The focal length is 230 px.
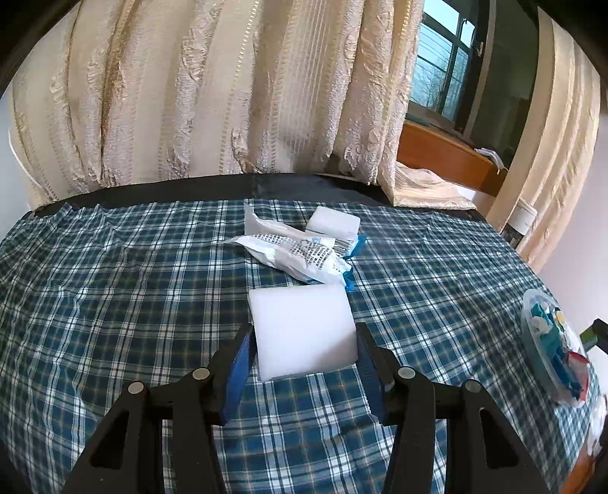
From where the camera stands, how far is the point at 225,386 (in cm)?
6.7

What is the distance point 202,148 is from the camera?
336mm

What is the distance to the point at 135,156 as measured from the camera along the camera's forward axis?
0.963 ft

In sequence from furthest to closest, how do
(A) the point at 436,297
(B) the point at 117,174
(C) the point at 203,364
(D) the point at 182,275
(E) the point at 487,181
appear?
(E) the point at 487,181 > (B) the point at 117,174 > (A) the point at 436,297 > (D) the point at 182,275 > (C) the point at 203,364

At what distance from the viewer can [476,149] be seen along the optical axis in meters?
0.53

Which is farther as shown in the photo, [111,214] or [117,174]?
[117,174]

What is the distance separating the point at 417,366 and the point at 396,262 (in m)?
0.14

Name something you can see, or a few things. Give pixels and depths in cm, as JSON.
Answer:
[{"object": "white block", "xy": [304, 331], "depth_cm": 10.6}]

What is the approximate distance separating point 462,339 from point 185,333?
10.66 inches

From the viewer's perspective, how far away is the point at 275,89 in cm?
26.5

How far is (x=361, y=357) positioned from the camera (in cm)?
10.0

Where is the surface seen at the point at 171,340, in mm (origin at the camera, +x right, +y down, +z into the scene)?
(-107, 58, 158)

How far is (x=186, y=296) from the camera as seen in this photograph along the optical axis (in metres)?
0.19

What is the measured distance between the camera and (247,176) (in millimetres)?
386

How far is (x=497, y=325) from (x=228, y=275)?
0.34 metres

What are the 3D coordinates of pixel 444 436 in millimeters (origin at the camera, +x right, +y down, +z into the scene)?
(111, 136, 126)

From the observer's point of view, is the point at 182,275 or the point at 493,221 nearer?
the point at 182,275

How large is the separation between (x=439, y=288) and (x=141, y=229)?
0.39 meters
